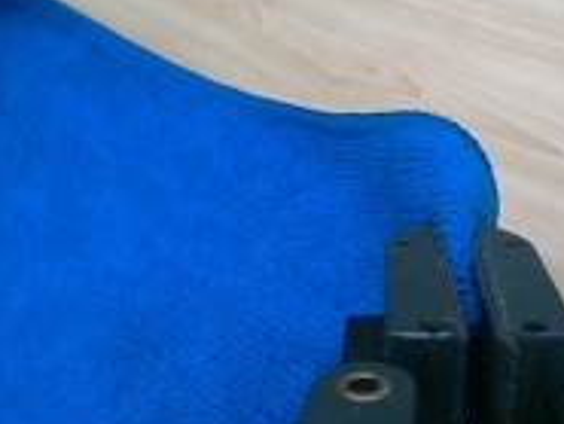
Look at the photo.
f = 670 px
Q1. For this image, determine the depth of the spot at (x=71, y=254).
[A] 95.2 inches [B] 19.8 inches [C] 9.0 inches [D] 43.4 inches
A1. C

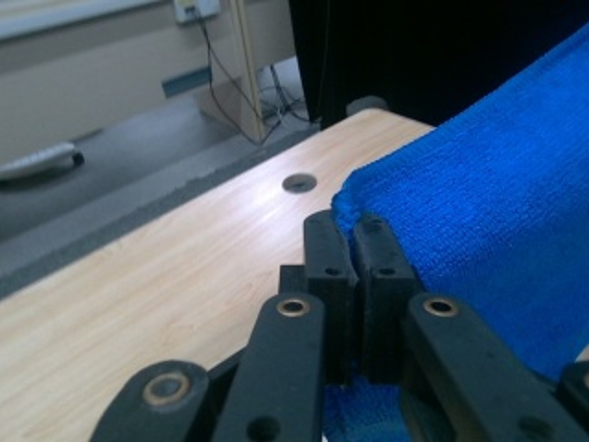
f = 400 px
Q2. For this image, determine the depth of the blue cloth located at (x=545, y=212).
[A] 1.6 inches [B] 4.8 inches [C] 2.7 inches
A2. B

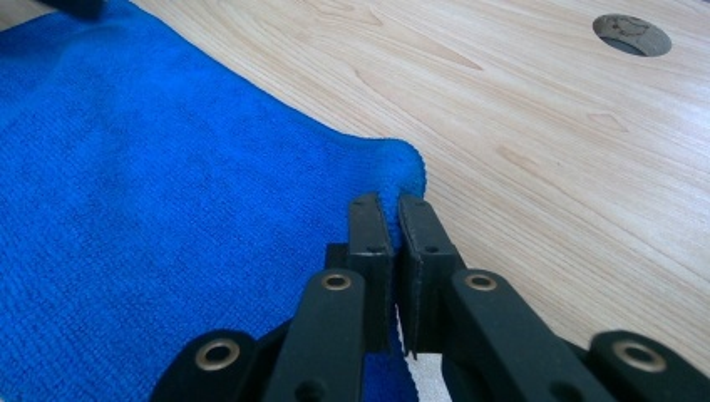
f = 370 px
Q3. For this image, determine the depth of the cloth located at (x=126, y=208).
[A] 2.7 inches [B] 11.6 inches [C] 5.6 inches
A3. C

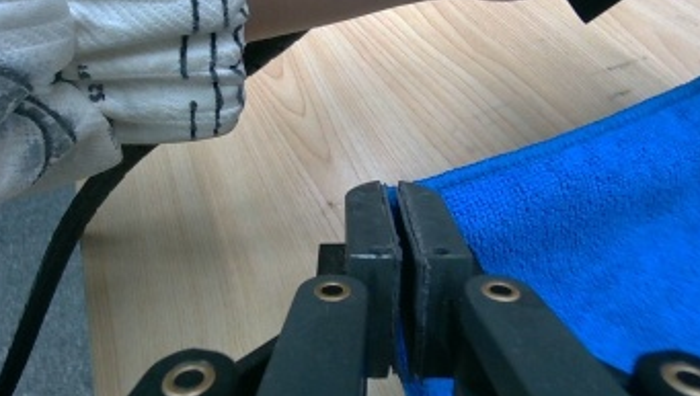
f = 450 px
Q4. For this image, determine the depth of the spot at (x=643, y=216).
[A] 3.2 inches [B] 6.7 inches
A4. B

